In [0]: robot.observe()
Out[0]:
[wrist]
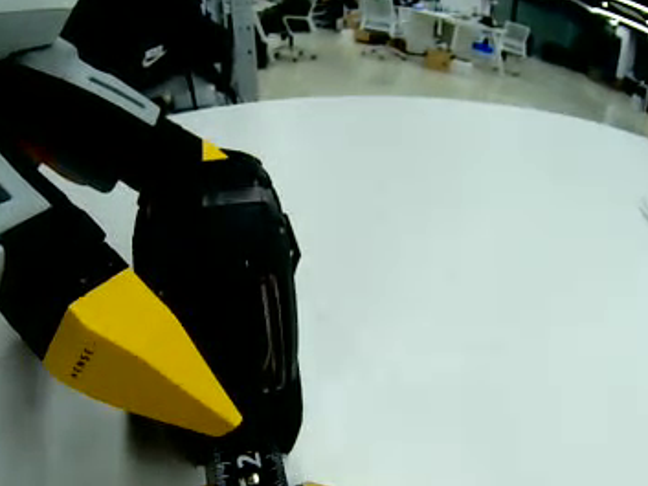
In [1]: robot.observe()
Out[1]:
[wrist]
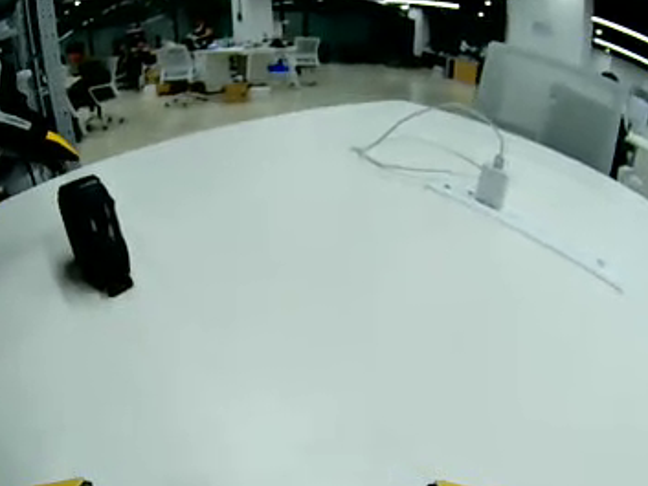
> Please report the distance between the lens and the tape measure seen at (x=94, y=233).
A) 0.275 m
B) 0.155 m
A) 0.275 m
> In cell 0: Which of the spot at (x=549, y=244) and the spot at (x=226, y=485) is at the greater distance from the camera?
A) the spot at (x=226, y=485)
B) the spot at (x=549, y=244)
B) the spot at (x=549, y=244)
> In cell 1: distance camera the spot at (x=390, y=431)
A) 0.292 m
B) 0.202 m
B) 0.202 m
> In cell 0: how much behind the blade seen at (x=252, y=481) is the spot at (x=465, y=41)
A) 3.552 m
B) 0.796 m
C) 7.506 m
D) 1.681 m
A) 3.552 m
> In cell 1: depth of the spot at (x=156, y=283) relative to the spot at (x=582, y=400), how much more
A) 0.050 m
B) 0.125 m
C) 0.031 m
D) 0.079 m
D) 0.079 m
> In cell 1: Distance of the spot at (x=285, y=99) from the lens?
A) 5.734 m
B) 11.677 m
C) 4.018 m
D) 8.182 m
C) 4.018 m
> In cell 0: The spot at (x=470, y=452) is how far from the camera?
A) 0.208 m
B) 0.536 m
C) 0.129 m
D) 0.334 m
C) 0.129 m
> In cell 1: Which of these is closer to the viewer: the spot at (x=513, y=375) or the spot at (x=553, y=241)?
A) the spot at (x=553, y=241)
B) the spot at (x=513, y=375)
B) the spot at (x=513, y=375)
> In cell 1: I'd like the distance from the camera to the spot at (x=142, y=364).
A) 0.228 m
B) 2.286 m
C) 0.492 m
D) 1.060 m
A) 0.228 m
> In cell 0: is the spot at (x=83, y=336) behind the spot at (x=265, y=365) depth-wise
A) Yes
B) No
B) No
